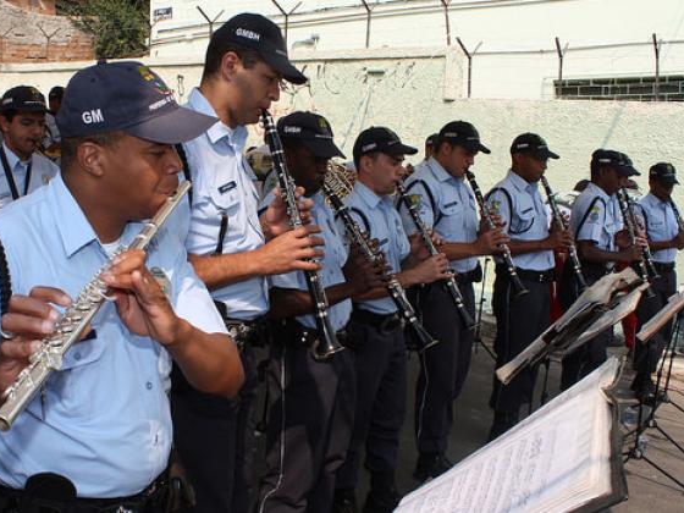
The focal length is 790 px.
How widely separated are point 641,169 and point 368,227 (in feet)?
20.6

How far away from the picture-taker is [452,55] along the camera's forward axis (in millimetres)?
10679

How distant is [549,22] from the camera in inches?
561

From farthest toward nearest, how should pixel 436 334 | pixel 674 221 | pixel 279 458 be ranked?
1. pixel 674 221
2. pixel 436 334
3. pixel 279 458

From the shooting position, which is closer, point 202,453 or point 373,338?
point 202,453

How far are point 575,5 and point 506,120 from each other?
4761mm

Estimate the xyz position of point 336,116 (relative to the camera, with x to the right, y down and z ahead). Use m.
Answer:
(-0.08, -2.04, 11.57)

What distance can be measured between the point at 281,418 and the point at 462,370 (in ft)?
7.39

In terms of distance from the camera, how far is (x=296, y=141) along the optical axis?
4.04 m

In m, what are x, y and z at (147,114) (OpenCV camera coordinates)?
(-0.48, -0.35, 1.95)

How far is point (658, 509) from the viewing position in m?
5.28

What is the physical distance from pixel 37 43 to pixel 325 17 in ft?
32.5

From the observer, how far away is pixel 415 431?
5.58 meters

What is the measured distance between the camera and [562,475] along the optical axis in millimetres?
1522

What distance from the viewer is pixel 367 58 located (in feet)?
36.8

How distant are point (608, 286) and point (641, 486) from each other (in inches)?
78.0

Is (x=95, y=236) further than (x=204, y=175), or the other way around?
(x=204, y=175)

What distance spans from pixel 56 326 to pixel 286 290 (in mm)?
2219

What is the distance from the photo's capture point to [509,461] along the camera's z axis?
5.91 feet

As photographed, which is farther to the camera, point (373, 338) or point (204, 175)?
point (373, 338)

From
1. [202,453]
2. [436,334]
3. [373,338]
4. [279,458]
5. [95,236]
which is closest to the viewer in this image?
[95,236]

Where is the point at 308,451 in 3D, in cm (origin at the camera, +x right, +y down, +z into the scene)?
(-16, 93, 377)

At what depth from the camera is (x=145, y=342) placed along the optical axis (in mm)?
2002
